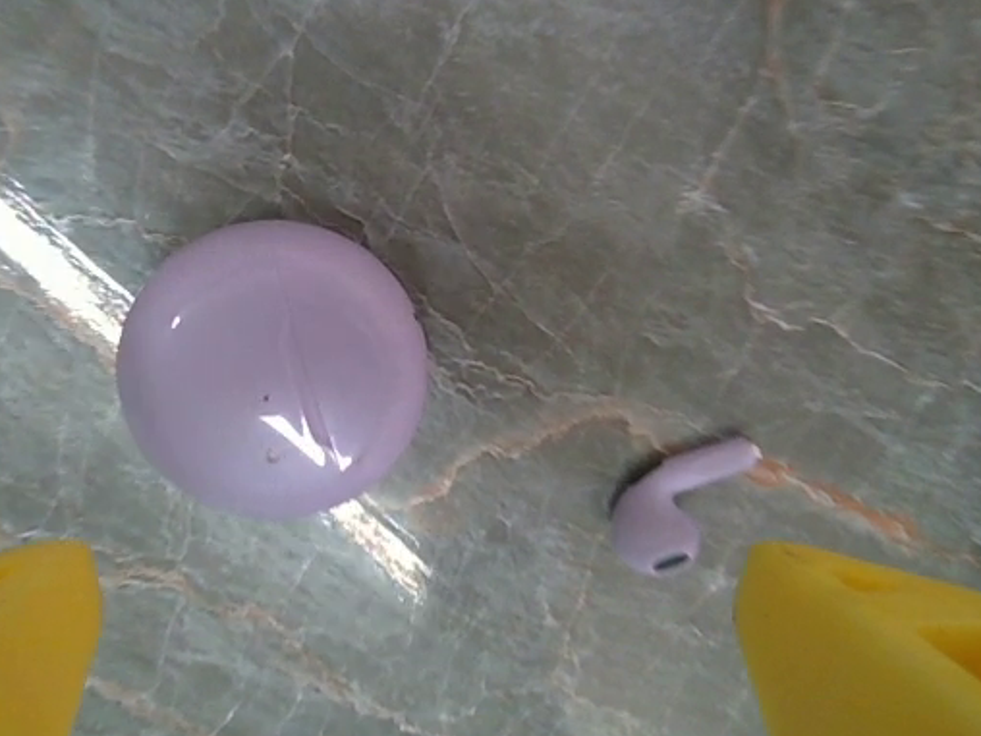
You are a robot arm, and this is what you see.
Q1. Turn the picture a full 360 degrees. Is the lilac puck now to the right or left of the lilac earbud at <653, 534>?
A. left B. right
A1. A

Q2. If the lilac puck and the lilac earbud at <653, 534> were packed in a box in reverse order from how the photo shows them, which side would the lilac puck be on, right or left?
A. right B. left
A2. A

